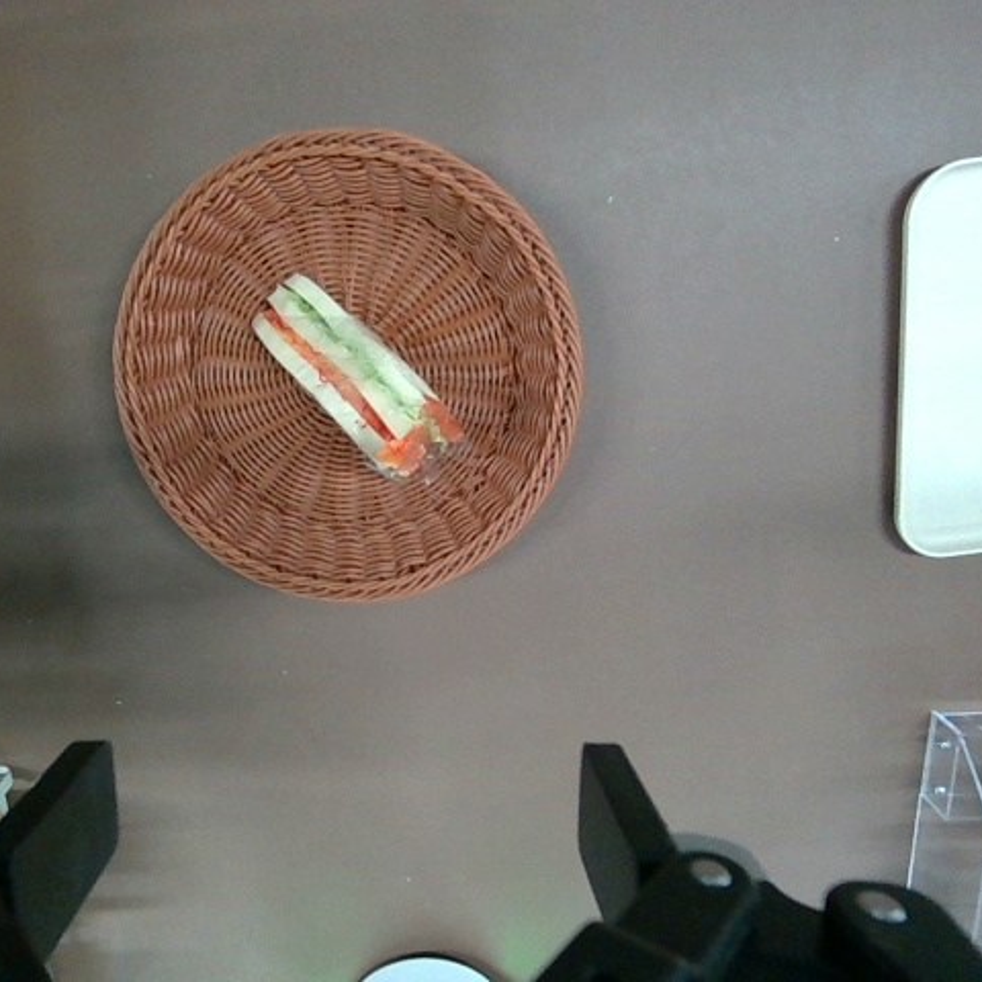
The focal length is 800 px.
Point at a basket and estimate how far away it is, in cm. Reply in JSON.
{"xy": [213, 453], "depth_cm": 54.9}
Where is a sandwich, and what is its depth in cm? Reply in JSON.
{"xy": [359, 379], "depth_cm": 44.6}
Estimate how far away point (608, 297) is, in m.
0.528
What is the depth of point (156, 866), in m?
0.663
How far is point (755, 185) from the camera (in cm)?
50.7
